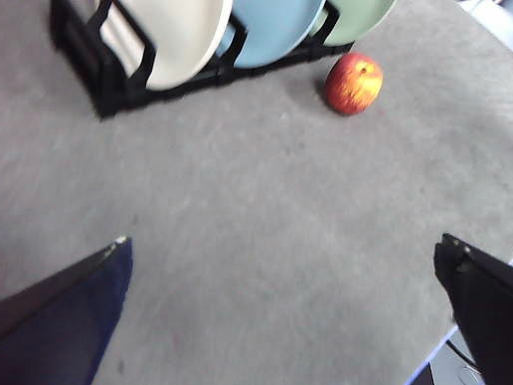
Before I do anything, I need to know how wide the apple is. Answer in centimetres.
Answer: 6.7 cm
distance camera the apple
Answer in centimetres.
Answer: 57.2 cm
